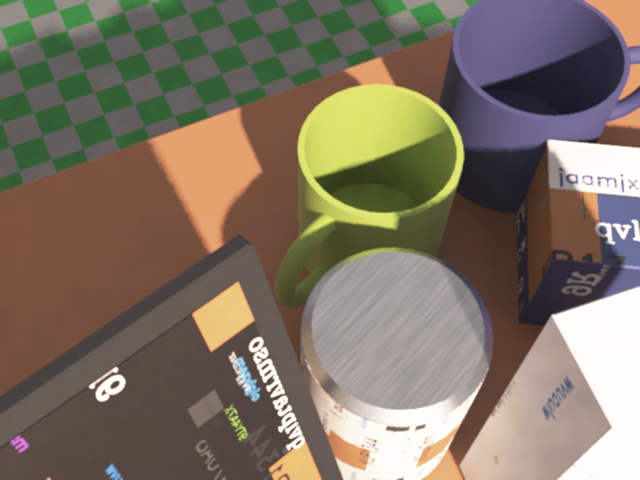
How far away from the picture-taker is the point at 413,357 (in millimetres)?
309

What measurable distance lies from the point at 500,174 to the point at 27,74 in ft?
4.50

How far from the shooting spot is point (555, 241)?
15.00 inches

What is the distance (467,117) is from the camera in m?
0.43

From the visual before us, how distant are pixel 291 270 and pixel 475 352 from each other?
0.10 metres

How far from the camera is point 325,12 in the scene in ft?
5.59

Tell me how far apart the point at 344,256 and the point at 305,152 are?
0.177ft

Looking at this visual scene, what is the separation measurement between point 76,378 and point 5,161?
54.56 inches

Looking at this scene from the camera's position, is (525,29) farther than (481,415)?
Yes

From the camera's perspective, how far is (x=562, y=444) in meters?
0.27

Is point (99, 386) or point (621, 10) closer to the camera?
point (99, 386)

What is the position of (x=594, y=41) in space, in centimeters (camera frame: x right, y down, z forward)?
(14.8, -10.7, 44.7)

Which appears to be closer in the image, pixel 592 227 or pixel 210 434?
pixel 210 434

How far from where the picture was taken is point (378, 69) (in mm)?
524

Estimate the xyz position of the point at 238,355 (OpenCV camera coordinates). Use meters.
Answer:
(-0.026, 0.037, 0.263)

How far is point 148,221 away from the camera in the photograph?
1.527ft

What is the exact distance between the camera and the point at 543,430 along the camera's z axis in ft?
0.93
